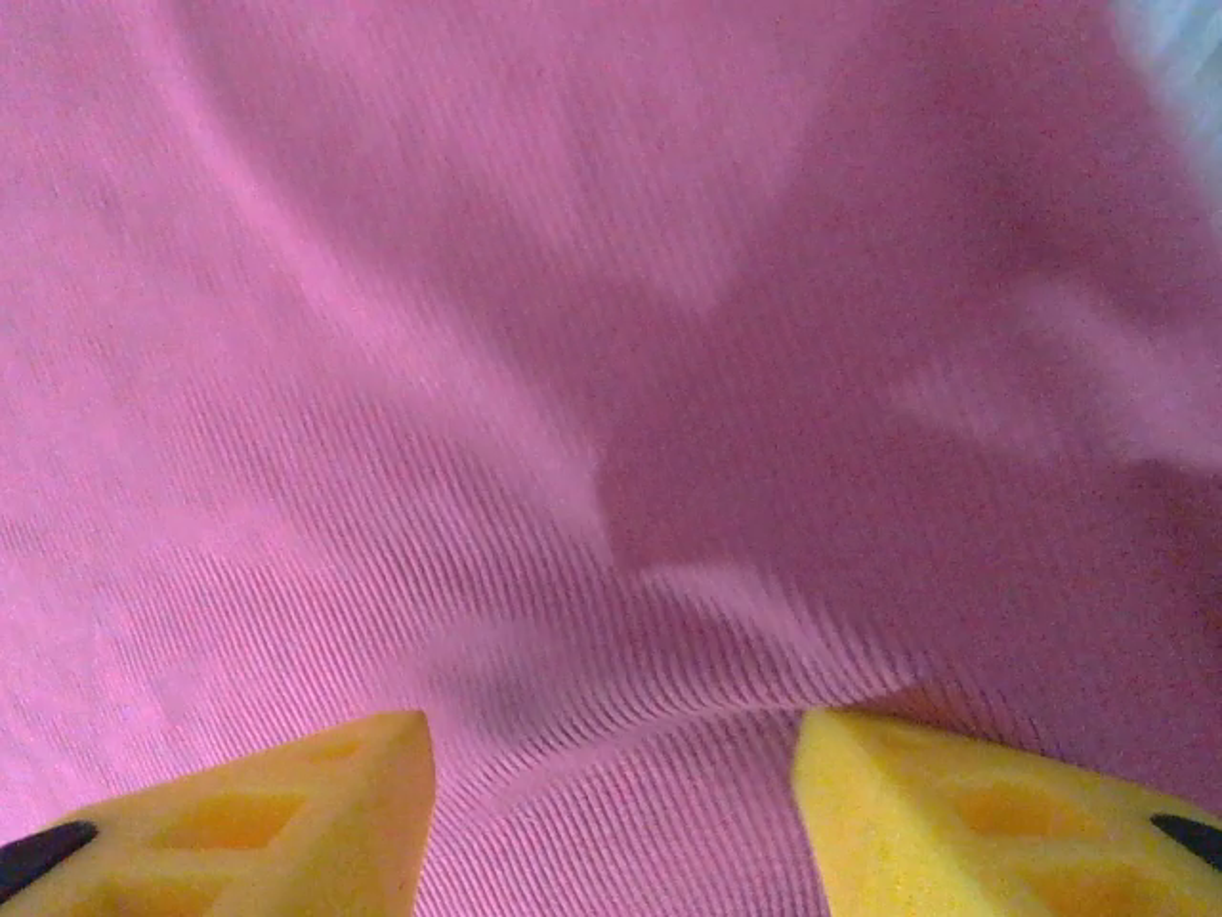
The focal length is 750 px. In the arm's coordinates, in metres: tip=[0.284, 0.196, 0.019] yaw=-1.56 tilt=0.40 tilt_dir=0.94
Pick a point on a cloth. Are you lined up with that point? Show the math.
Cloth: pixel (613, 386)
Where the gripper would land: (636, 716)
Error right in the picture ≈ -0.002 m
Error up in the picture ≈ 0.044 m
Picture right, in the arm's axes = (cos(yaw), sin(yaw)) = (cos(-1.56), sin(-1.56)) = (0.011, -1.000)
Picture up, in the arm's axes = (-sin(yaw), cos(yaw)) = (1.000, 0.011)
Move = error right · picture right + error up · picture up = -0.002 · (0.011, -1.000) + 0.044 · (1.000, 0.011) = (0.044, 0.002) m
Goal = tip + move = (0.284, 0.196) + (0.044, 0.002) = (0.328, 0.198) m
Length of the move = √(0.044² + 0.002²) = 0.044 m
Lined up (within 0.02 m)? 0.044 ≥ 0.02, so no
